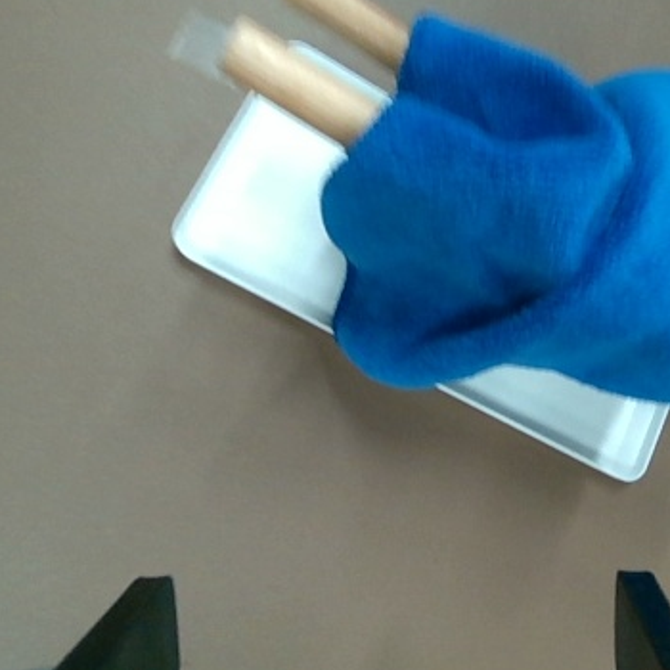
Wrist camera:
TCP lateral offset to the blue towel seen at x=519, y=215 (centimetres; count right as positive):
3
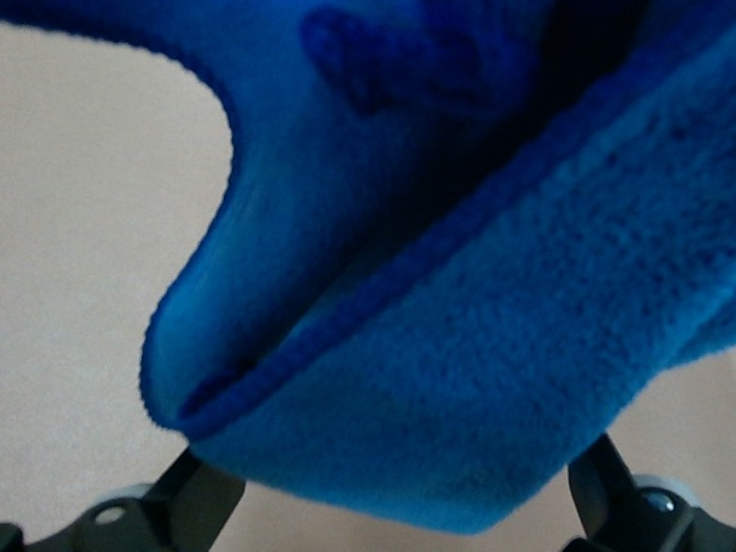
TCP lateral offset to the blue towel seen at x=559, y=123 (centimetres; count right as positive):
3
